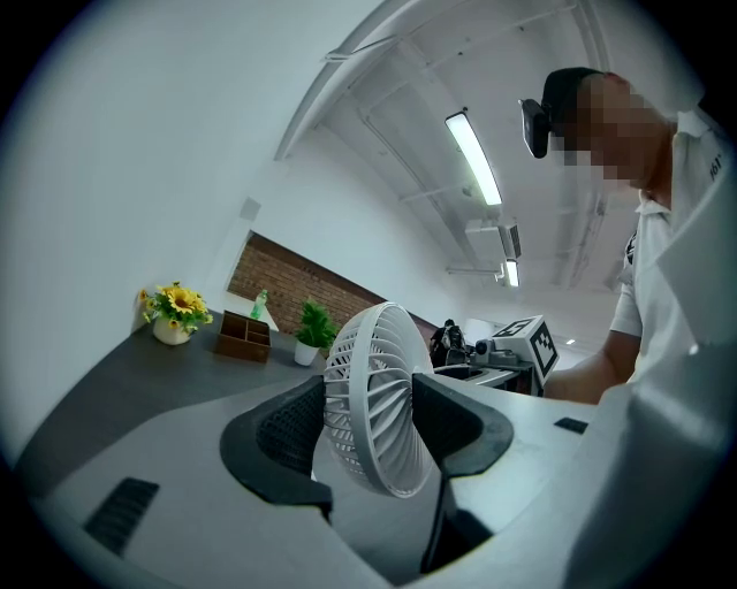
When the spot at pixel (325, 274) and the spot at pixel (423, 425) are compared by camera distance, the farther is the spot at pixel (325, 274).
Of the two, the spot at pixel (484, 193) and the spot at pixel (416, 183), the one nearest the camera is the spot at pixel (484, 193).
For the spot at pixel (341, 152) versus the spot at pixel (447, 142), the deeper object is the spot at pixel (341, 152).
Judging by eye, the spot at pixel (347, 246) is 2.36 metres from the camera.
